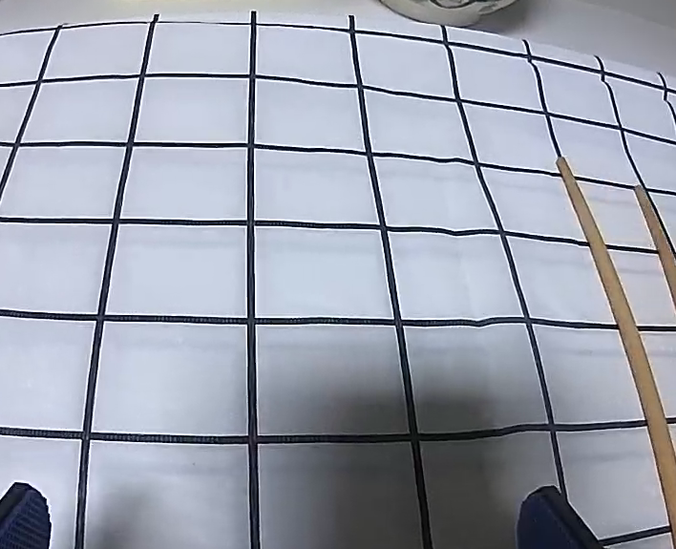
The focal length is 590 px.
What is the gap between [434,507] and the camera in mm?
154

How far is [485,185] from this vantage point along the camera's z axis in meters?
0.235

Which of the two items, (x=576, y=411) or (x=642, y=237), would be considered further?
(x=642, y=237)

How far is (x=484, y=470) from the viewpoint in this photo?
0.164 meters

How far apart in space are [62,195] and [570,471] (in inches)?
7.77

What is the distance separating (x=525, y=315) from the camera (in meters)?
0.199

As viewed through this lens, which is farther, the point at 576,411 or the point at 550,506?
the point at 576,411

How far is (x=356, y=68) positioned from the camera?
0.843 ft

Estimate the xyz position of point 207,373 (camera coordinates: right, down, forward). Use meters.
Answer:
(-0.038, 0.029, 0.167)

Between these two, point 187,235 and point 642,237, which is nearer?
point 187,235

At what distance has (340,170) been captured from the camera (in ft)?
0.736

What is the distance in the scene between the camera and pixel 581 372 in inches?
7.44

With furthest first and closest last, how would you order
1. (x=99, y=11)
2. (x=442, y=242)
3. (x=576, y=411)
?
(x=99, y=11)
(x=442, y=242)
(x=576, y=411)

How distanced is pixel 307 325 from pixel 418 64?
151 mm

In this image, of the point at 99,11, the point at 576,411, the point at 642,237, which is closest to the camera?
the point at 576,411

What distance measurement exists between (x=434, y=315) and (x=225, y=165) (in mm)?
95

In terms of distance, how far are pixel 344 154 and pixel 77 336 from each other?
0.123m

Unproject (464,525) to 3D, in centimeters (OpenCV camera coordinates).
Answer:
(3.7, 7.0, 15.2)

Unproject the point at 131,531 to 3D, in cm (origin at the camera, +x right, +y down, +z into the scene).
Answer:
(-5.3, 6.7, 13.6)

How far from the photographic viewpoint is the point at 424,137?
0.803 ft

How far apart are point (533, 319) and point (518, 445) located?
48 mm

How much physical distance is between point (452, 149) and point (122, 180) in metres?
0.135

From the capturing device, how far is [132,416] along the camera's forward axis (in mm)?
155
